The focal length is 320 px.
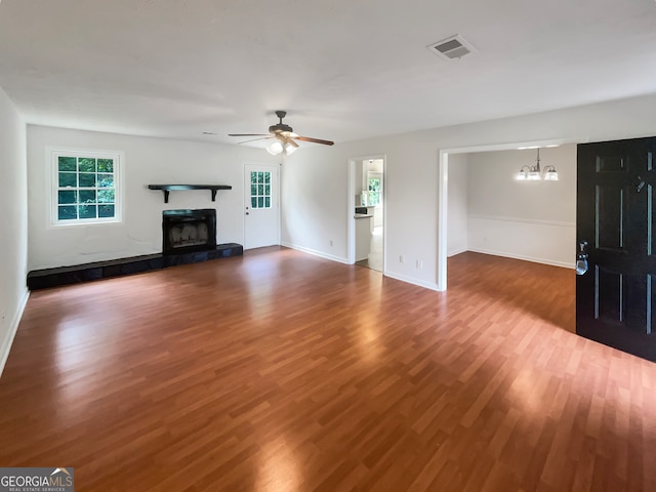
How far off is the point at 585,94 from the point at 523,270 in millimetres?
3719

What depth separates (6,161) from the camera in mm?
3248

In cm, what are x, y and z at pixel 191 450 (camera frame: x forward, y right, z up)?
(188, -80, -119)

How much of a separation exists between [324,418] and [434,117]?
141 inches

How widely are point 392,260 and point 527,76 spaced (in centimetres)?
341

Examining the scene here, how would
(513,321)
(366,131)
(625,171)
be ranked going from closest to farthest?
(625,171)
(513,321)
(366,131)

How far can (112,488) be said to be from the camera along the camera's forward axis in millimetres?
1639

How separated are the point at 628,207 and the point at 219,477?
152 inches

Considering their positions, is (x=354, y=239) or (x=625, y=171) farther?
(x=354, y=239)

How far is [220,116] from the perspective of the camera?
412 centimetres

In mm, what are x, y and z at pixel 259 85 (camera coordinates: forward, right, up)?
(2889, -610, 1434)

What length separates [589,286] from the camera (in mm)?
3271

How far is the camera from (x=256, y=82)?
2807 mm

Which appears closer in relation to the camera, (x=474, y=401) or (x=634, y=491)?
(x=634, y=491)

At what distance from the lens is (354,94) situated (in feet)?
10.3

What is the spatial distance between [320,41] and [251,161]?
5809mm

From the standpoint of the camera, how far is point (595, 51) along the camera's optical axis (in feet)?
7.05

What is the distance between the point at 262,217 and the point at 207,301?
383 cm

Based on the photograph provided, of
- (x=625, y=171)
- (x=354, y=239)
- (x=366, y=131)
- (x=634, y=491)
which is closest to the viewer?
(x=634, y=491)

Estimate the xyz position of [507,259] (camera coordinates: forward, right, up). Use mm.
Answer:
(6801, 3787, -291)

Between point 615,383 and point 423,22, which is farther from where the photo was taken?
point 615,383

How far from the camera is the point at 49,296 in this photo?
4508mm

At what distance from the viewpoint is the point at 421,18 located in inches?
69.6
